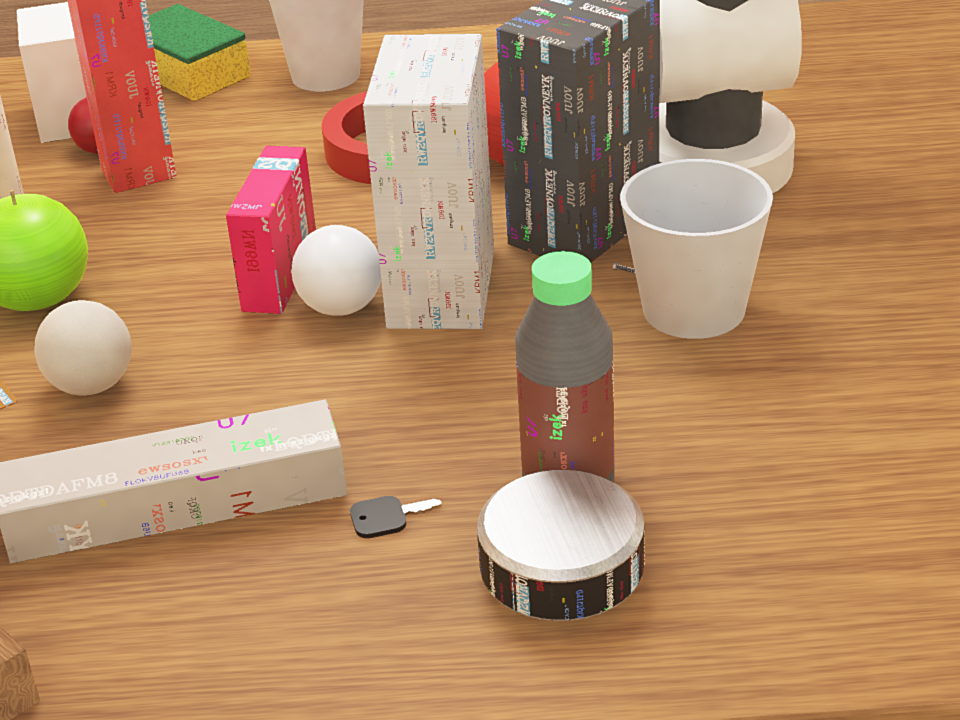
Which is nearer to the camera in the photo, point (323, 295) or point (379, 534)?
point (379, 534)

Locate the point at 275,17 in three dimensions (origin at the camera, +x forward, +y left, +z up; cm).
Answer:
(134.9, 15.7, 26.3)

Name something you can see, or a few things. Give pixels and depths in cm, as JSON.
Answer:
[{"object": "box", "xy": [576, 119], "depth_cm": 107.7}, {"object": "key", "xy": [385, 515], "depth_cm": 95.0}]

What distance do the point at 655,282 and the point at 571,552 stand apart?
240 millimetres

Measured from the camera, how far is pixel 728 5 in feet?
3.721

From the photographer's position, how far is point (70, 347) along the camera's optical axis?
3.356 feet

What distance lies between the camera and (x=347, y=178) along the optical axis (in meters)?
1.258

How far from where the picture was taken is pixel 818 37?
140.2 centimetres

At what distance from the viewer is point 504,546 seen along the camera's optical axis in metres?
0.877

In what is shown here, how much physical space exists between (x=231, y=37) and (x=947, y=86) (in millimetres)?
550

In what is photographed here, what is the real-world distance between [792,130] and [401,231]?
12.45 inches

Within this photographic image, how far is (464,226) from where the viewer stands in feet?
3.448

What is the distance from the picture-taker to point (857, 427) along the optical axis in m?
0.995

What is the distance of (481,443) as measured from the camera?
1.001 m

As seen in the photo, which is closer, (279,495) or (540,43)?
(279,495)

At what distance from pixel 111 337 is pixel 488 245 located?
0.818 ft

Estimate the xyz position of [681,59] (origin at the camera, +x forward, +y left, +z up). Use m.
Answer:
(1.138, -0.131, 0.195)
